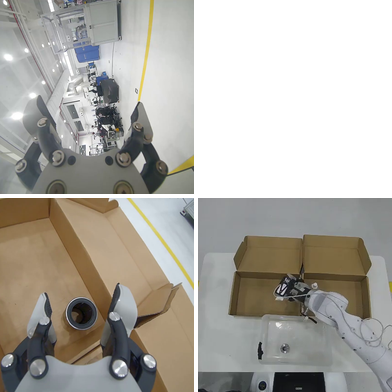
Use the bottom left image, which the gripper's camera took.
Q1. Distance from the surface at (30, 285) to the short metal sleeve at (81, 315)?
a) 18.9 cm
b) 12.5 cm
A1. b)

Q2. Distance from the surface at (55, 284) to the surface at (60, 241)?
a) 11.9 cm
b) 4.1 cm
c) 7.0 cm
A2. a)

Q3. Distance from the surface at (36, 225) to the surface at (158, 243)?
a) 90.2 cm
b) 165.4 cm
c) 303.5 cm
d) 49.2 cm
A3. b)

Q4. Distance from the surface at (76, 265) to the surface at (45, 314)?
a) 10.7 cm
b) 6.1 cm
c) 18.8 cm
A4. c)

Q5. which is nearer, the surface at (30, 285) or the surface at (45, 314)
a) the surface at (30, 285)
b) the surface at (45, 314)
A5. b)

